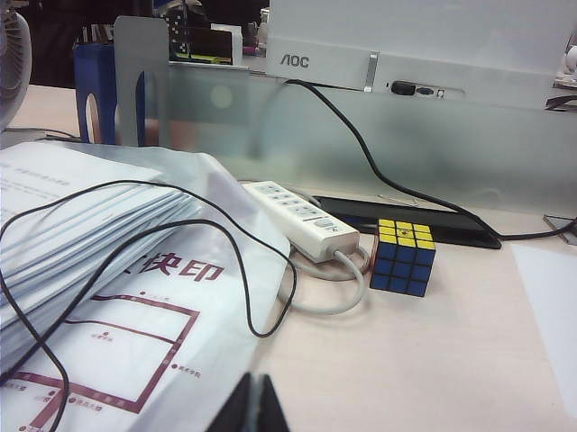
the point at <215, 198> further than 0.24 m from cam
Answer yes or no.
yes
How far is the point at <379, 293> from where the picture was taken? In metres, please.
It's roughly 0.431 m from the lens.
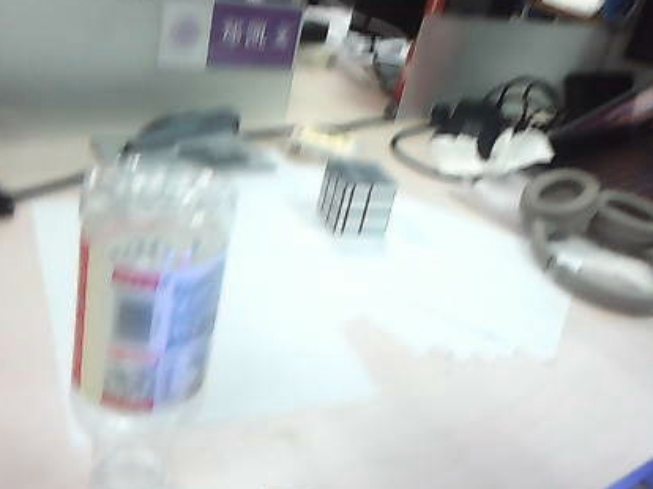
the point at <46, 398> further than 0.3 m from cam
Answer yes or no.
yes
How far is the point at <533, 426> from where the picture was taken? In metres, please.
It's roughly 0.532 m from the lens.
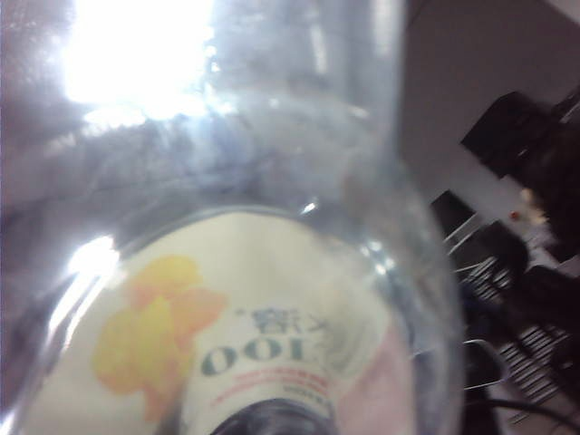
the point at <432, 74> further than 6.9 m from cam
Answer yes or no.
no
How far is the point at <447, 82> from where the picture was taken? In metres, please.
It's roughly 2.967 m from the lens.
